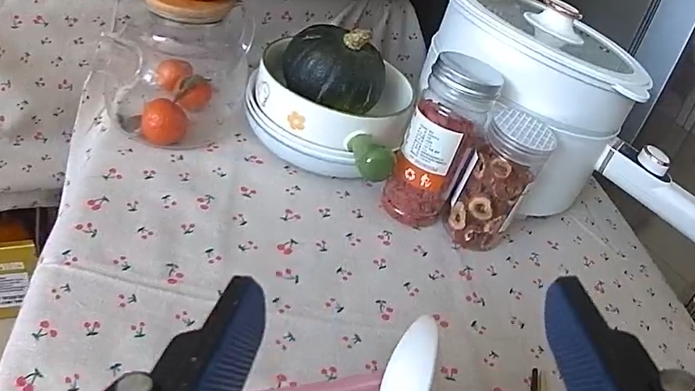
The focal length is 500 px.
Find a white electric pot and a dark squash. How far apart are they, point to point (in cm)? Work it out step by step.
White electric pot: pixel (566, 74), depth ≈ 40.1 cm
Dark squash: pixel (332, 66), depth ≈ 42.5 cm
Offset in the image plane ≈ 19.9 cm
Depth offset = 42.5 − 40.1 = 2.4 cm
Straight-line distance = √(offset in the image plane² + depth offset²) = √(19.9² + 2.4²) = 20.0 cm
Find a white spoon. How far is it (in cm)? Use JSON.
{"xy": [408, 374], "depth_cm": 16.1}
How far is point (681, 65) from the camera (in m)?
0.638
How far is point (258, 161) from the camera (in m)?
0.435
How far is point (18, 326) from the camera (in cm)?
22.2
